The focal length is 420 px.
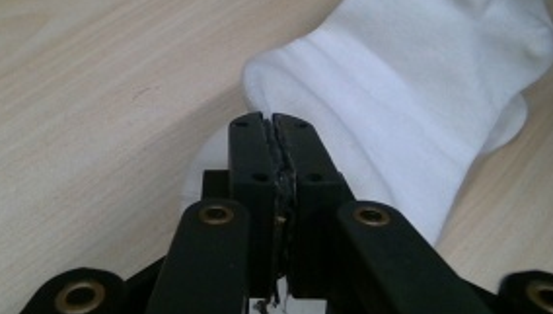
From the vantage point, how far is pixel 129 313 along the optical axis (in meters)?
0.060

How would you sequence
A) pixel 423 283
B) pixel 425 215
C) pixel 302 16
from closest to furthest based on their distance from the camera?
1. pixel 423 283
2. pixel 425 215
3. pixel 302 16

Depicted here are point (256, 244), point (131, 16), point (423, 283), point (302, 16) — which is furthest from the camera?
point (302, 16)

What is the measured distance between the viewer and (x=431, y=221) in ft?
0.482

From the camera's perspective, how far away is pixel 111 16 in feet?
0.617

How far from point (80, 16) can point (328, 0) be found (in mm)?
129

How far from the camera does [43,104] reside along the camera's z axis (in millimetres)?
161

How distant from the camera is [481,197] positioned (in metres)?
0.197

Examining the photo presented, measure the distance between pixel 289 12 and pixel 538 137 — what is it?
5.47 inches

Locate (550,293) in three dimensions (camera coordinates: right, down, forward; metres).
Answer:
(0.036, 0.018, 0.061)

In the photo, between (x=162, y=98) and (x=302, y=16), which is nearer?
(x=162, y=98)

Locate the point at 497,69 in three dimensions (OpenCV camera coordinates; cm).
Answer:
(9.1, -3.7, 18.2)

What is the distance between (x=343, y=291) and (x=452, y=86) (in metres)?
0.127

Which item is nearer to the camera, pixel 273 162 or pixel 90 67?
pixel 273 162

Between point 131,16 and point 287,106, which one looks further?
point 131,16

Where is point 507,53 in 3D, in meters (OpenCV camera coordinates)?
(0.094, -0.043, 0.182)

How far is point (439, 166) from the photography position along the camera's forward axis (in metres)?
0.154

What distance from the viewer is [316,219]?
0.079m

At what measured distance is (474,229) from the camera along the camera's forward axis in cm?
18.9

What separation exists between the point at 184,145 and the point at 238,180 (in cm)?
9.7

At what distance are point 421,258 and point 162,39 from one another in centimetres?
16.2

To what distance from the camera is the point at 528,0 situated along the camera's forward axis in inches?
6.86
